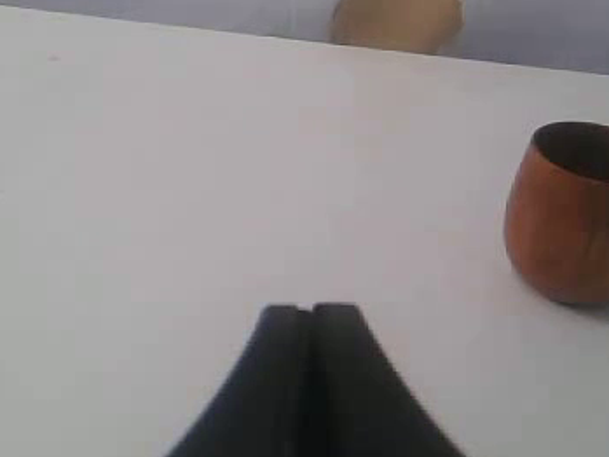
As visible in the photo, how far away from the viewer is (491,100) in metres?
0.56

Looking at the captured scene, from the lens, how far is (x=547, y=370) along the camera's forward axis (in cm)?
34.4

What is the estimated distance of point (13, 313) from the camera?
0.35 metres

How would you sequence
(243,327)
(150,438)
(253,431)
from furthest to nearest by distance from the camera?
(243,327) > (150,438) > (253,431)

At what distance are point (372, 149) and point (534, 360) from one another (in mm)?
176

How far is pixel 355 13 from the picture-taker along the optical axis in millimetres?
622

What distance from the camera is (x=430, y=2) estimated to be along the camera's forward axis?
2.001ft

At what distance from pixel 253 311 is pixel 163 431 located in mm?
71

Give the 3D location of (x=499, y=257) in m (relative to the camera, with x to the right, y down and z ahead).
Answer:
(0.091, 0.013, 0.406)

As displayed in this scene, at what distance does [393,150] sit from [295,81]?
0.10 m

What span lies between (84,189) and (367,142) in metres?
0.16

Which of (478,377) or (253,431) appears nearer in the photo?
(253,431)

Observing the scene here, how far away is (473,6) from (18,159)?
0.34 meters

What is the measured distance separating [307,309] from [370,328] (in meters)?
0.03

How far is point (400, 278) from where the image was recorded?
38.6 centimetres

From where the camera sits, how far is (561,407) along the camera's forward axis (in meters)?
0.33

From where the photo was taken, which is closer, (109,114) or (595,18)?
(109,114)

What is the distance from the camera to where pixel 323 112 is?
52.1 cm

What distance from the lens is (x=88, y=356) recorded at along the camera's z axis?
33.0cm

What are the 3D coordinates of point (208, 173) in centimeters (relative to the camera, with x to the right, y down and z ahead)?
(-5.0, -2.9, 44.8)

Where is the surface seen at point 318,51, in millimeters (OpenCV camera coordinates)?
(10, -126, 604)

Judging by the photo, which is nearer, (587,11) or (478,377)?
(478,377)

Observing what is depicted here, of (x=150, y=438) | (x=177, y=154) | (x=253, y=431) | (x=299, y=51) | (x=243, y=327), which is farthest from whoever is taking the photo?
(x=299, y=51)
